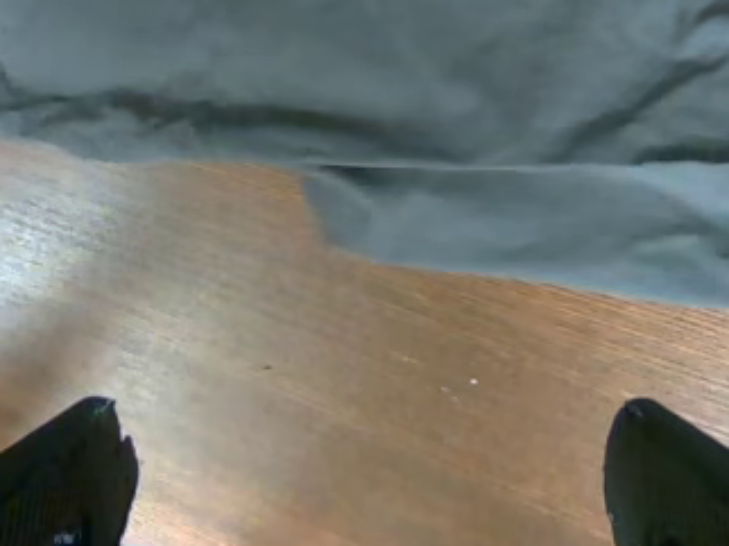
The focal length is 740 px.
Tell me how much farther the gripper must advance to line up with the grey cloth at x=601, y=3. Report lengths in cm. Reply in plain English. Looking down the gripper's axis, the fingertips are behind the grey cloth at x=601, y=3 by 19.0 centimeters.
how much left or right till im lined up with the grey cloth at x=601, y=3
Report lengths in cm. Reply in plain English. The left-right offset of the grey cloth at x=601, y=3 with respect to the end effector is 8.2 centimeters right.
